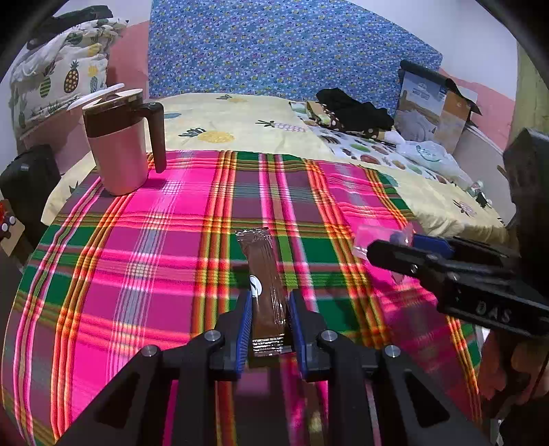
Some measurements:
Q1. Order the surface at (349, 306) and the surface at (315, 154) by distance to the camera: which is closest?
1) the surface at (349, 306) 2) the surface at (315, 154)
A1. 1

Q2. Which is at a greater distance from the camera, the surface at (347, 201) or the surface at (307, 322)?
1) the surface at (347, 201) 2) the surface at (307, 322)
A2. 1

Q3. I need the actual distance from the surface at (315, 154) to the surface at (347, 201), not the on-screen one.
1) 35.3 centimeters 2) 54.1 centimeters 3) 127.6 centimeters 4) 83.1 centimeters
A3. 1

